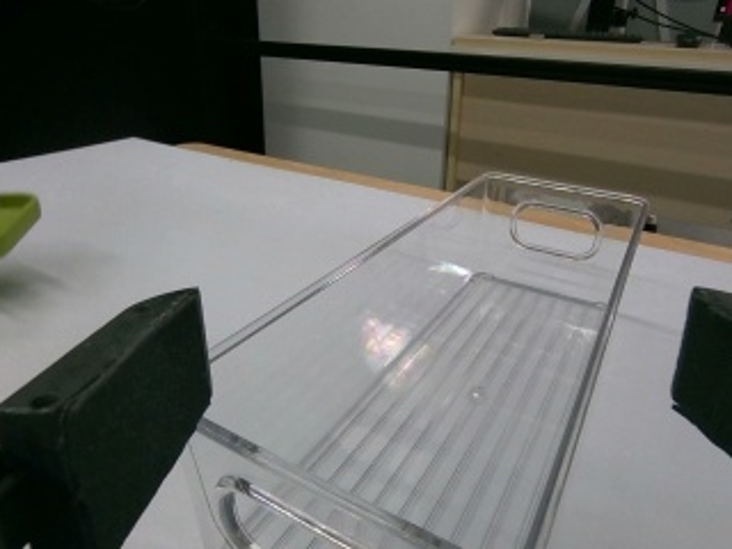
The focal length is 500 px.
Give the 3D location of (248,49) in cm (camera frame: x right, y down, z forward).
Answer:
(-33.7, -65.2, 145.3)

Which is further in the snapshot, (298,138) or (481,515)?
(298,138)

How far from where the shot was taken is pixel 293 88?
178.7 centimetres

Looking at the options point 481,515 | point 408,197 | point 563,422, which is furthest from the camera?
point 408,197

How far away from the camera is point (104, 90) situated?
4.669 feet

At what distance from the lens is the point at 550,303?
1.016ft

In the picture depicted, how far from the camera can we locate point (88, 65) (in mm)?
1379

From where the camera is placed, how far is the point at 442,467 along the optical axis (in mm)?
194

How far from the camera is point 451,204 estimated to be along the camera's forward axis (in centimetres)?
27.6

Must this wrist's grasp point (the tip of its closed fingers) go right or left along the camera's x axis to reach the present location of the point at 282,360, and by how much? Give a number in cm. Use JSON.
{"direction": "left", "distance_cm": 4.5}

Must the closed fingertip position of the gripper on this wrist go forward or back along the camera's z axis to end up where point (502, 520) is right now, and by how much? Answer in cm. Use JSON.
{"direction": "forward", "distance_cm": 6.1}

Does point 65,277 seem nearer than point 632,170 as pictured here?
Yes

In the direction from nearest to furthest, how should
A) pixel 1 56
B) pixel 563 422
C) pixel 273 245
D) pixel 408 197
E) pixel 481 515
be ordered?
1. pixel 481 515
2. pixel 563 422
3. pixel 273 245
4. pixel 408 197
5. pixel 1 56

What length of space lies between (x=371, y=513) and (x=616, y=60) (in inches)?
53.61

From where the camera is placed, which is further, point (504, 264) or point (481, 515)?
point (504, 264)

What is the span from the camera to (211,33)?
1.496 m

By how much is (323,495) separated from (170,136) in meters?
1.694

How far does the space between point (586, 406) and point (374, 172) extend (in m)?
1.655

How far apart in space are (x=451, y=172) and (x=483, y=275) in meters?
1.312

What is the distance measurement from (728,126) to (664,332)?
3.869ft

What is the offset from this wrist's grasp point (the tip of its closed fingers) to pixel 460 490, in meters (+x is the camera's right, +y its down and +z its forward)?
(0.020, 0.074, 0.072)

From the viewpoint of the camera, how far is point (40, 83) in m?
1.295

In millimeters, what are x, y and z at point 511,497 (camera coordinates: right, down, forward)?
(54, 83, 180)

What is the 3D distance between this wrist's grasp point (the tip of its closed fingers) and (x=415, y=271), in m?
0.144

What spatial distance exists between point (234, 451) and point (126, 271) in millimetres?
270

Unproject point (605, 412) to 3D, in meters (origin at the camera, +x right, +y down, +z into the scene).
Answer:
(0.109, 0.063, 0.219)

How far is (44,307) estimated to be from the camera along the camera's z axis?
1.000ft
